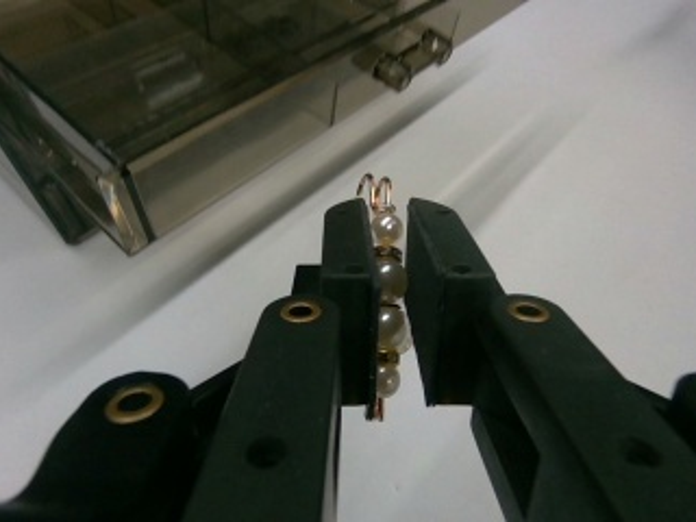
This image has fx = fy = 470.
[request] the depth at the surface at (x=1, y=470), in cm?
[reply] 15.2 centimetres from the camera.
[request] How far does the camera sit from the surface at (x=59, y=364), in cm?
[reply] That's 17.4 centimetres.
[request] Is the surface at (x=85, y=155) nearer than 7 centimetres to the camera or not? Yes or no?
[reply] No.
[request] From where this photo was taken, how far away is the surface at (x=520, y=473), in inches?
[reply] The surface at (x=520, y=473) sits about 2.7 inches away.
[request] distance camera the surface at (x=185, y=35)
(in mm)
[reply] 184 millimetres from the camera.
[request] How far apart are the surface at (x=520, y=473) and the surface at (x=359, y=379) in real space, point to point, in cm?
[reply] Around 3.1 centimetres.
